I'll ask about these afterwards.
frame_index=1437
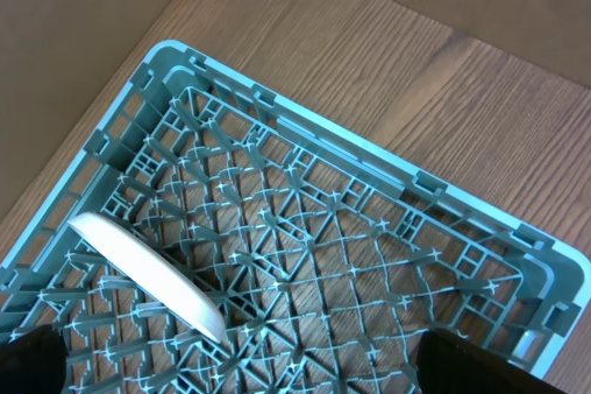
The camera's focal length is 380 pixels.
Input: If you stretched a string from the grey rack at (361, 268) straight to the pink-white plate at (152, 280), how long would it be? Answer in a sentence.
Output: The direct distance between the grey rack at (361, 268) and the pink-white plate at (152, 280) works out to 9.4 inches.
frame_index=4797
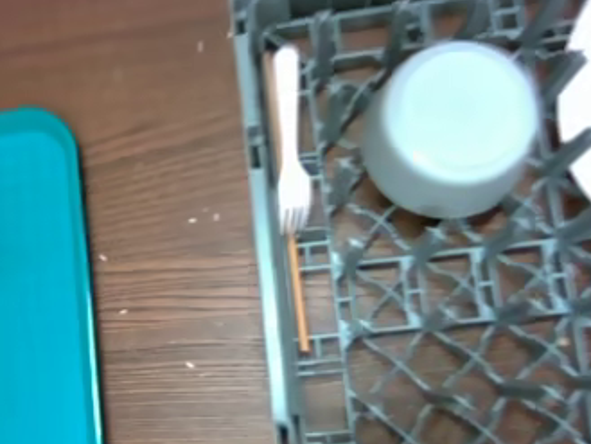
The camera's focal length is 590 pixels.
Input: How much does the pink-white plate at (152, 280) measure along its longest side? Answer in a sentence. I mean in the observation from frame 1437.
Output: The longest measurement of the pink-white plate at (152, 280) is around 6.8 inches.
